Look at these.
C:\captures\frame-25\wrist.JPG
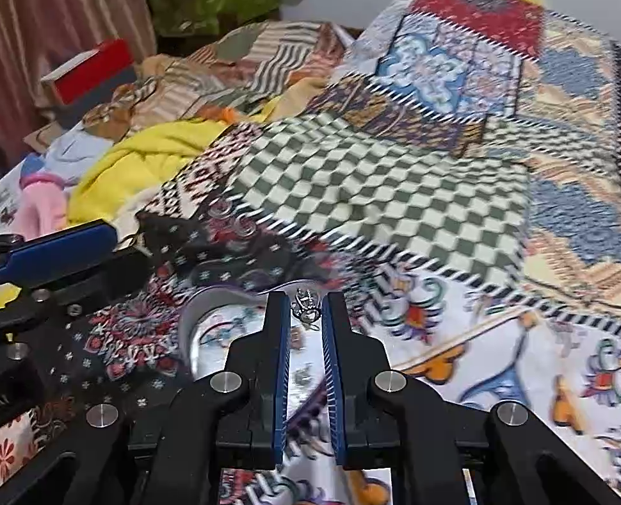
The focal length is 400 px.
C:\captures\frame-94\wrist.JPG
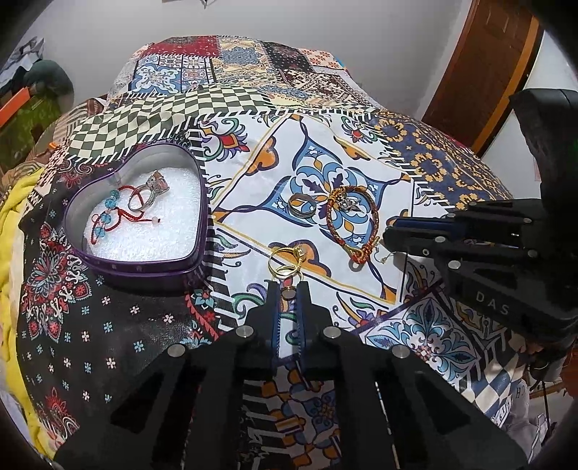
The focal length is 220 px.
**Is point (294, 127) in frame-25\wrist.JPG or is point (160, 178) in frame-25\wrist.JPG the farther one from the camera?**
Point (160, 178) in frame-25\wrist.JPG sits farther back.

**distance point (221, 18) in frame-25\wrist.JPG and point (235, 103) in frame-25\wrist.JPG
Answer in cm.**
That's roughly 53.5cm.

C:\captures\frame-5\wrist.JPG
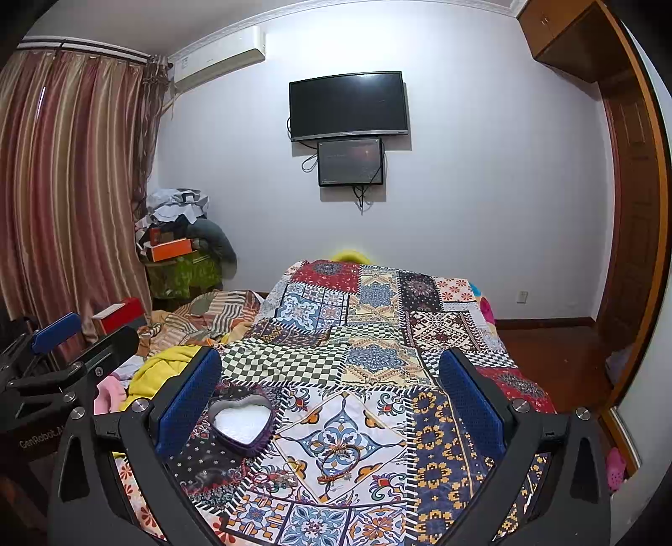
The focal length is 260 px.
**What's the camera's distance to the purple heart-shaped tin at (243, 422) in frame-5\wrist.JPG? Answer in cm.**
Estimated at 32.2cm.

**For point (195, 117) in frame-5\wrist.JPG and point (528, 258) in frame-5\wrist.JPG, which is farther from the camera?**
Point (195, 117) in frame-5\wrist.JPG, I'd say.

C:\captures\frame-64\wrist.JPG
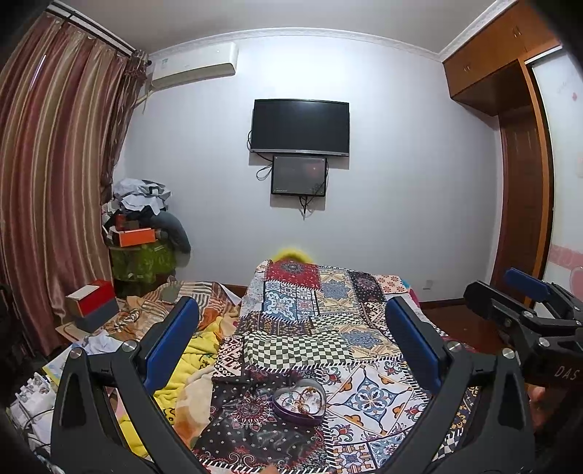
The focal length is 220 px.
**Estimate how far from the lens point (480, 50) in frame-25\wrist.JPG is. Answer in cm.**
I'd say 53.0cm.

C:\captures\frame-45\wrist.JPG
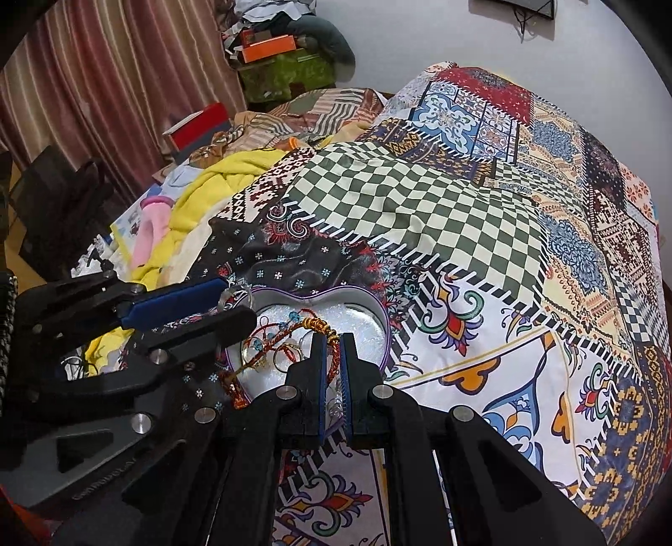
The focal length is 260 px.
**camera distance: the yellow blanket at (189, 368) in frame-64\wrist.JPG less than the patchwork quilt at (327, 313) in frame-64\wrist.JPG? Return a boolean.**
True

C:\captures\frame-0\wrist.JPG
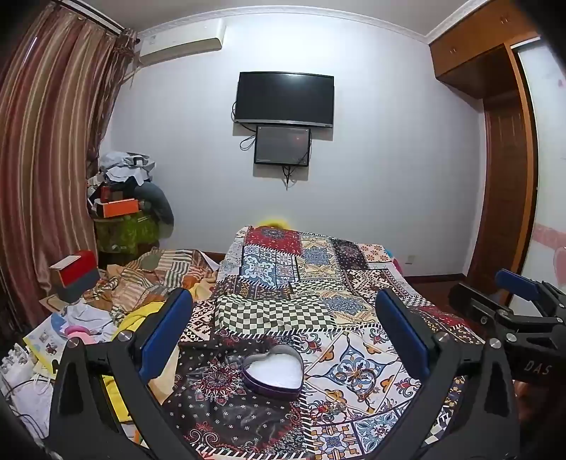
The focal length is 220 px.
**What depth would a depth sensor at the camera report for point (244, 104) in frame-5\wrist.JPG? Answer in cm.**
It's roughly 151.3cm from the lens.

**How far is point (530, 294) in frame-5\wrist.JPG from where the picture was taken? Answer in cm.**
Around 144.2cm.

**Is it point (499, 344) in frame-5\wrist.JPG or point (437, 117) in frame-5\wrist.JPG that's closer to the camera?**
Point (499, 344) in frame-5\wrist.JPG is the nearer one.

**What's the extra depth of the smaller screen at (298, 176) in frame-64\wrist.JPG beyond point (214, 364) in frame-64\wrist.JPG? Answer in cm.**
Around 114.3cm deeper.

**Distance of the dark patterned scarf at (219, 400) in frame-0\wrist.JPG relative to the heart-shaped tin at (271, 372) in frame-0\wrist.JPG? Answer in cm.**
Approximately 9.7cm.

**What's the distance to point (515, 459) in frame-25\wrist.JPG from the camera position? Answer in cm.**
The depth is 5.6cm.

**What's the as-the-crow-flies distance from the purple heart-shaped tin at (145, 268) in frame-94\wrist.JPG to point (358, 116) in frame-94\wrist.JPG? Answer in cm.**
Around 27.7cm.

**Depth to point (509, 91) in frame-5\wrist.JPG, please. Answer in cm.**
It's 105.6cm away.

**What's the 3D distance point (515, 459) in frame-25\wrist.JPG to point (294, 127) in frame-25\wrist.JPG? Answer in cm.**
I get 36.1cm.

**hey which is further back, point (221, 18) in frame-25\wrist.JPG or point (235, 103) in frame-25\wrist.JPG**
Looks like point (221, 18) in frame-25\wrist.JPG.

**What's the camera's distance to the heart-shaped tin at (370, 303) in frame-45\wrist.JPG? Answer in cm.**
About 15.5cm.

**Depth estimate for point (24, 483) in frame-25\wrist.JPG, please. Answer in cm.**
Somewhere near 4.6cm.

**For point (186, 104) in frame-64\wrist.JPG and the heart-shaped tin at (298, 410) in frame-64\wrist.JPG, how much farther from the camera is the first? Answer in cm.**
It's 126.6cm deeper.

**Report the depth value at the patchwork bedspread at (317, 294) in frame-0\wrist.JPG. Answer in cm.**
It's about 59.8cm away.

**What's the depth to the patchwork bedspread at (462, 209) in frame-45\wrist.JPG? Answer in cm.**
The depth is 19.4cm.

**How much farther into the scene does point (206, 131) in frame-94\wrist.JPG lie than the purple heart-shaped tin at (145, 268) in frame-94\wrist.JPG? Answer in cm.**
Something like 8.4cm.

